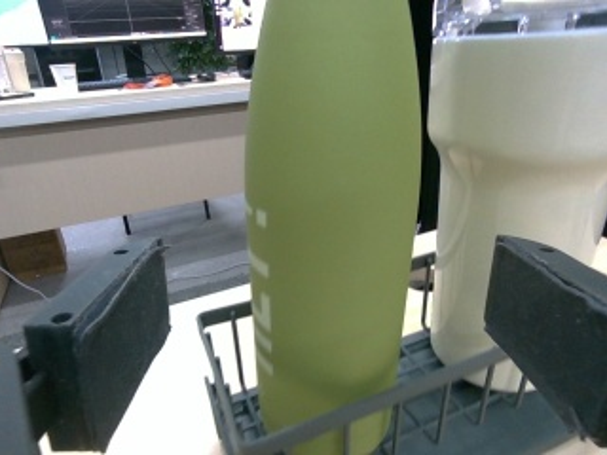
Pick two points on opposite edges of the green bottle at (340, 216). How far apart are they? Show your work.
Physical span ≈ 6.4 cm
Edges: (247, 216), (416, 216)
Span in the image = 416 − 247 = 169 px
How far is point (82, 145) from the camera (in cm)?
131.5
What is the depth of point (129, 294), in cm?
8.0
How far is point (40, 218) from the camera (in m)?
1.358
